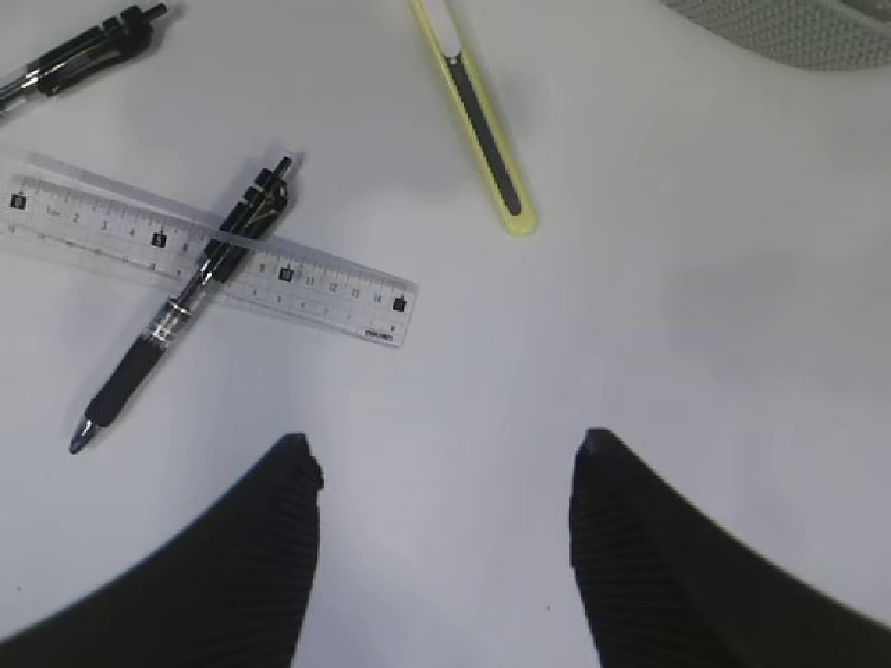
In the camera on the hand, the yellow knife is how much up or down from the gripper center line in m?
Up: 0.023 m
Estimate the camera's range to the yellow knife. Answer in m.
0.293 m
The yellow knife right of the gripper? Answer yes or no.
Yes
